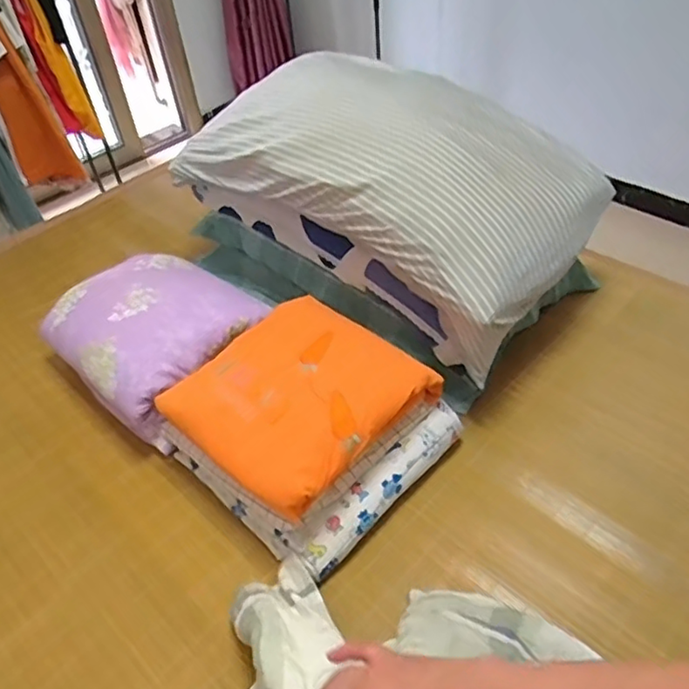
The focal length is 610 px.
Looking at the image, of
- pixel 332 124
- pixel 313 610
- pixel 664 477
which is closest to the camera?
pixel 313 610

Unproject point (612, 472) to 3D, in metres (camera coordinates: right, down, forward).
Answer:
(0.412, 0.196, 0.944)

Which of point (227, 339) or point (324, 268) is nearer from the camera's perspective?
point (227, 339)

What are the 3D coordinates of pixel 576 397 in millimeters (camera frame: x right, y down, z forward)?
(402, 91, 1065)

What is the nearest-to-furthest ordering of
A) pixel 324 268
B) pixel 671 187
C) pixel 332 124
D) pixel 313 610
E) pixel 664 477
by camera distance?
pixel 313 610
pixel 664 477
pixel 332 124
pixel 324 268
pixel 671 187

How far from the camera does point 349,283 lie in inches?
44.14

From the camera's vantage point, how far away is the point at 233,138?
3.645 ft

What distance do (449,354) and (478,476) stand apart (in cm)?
19.9

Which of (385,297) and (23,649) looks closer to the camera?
(23,649)

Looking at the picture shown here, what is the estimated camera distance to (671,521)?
0.89 meters

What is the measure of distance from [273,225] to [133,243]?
0.51 meters

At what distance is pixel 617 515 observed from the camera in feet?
2.95

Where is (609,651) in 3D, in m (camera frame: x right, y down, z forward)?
(0.332, 0.386, 0.770)

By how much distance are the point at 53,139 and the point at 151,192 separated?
1.520 feet

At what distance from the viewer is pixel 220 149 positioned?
112.2 centimetres

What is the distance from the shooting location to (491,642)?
0.69m

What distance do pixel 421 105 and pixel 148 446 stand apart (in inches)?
28.92

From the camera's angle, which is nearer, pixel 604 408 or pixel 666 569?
pixel 666 569

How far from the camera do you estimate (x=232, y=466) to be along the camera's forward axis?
0.82 meters

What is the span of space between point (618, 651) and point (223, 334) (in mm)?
726

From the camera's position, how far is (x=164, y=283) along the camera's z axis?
113.1 cm

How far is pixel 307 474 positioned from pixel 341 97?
65.9 cm

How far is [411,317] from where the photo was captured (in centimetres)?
104.4
